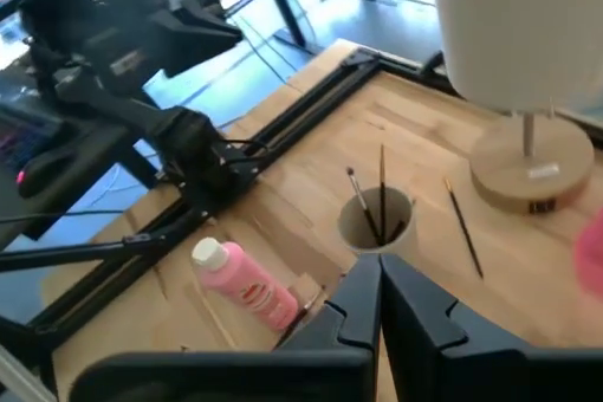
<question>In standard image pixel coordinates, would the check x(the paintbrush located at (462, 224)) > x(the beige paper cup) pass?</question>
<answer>Yes</answer>
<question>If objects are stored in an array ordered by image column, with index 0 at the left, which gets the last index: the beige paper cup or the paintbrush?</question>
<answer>The paintbrush</answer>
